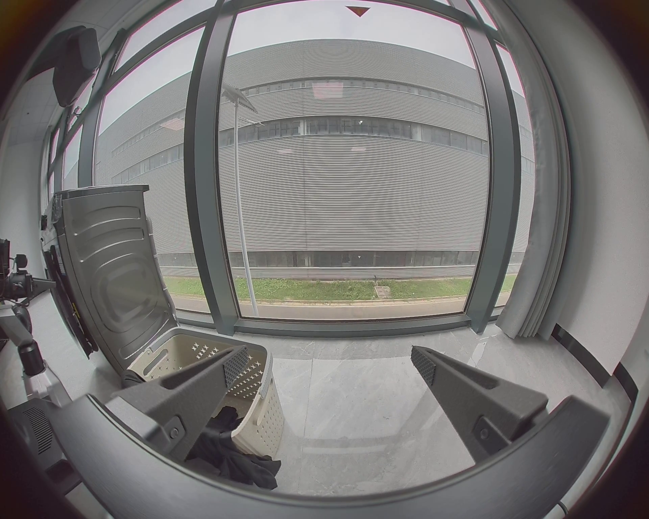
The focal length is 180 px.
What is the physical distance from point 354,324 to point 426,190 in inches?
30.82

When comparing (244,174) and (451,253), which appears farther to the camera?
(451,253)

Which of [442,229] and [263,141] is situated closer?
[263,141]

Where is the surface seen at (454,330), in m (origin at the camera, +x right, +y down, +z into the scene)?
(0.779, 0.430, 0.864)

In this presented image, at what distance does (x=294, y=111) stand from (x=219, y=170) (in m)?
0.444

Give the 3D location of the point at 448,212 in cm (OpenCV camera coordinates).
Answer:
(62.2, -23.7, 75.5)

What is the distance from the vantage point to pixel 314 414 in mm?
505

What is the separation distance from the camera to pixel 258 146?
2.229ft

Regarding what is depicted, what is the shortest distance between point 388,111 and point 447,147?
1.088ft

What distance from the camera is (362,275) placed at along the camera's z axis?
87.3cm

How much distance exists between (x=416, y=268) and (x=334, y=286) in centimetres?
44.3

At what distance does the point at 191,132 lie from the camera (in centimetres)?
52.1

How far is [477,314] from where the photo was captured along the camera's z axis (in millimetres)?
816

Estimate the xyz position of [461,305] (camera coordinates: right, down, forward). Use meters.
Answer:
(0.868, 0.292, 0.928)

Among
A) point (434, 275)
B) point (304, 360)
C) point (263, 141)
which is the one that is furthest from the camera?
point (434, 275)

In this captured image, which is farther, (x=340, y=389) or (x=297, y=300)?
(x=297, y=300)

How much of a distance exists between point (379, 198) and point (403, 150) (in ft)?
0.827

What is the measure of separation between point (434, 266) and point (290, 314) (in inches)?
32.64

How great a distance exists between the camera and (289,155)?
0.695 m

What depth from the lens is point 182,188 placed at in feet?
2.377

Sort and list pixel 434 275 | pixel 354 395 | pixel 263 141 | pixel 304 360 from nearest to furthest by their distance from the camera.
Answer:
pixel 354 395
pixel 263 141
pixel 304 360
pixel 434 275

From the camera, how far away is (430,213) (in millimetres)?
762

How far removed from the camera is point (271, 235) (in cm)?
81.7
